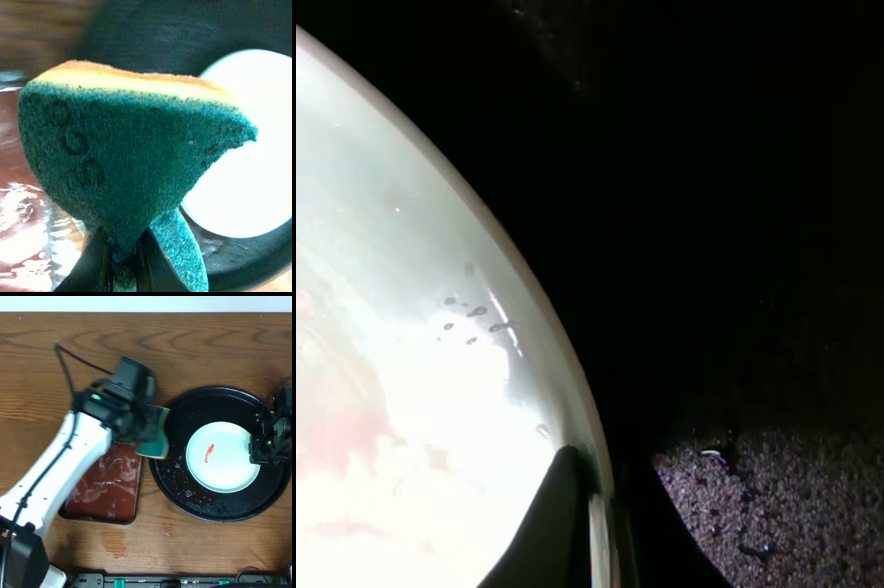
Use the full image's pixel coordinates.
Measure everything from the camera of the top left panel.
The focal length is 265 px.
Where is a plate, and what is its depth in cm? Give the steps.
Location: (259, 146)
Endpoints: (245, 237), (273, 52)
Size in the image = √((273 - 245)² + (237 - 52)²) = 187 px
Real size ≈ 20.9 cm
Depth = focal length · real size / size in the image = 265 · 20.9 / 187 = 29.6 cm
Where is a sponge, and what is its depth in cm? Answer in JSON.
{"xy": [130, 146], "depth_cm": 7.0}
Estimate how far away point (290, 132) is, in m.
0.300
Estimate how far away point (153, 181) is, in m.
0.075
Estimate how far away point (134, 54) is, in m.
0.228
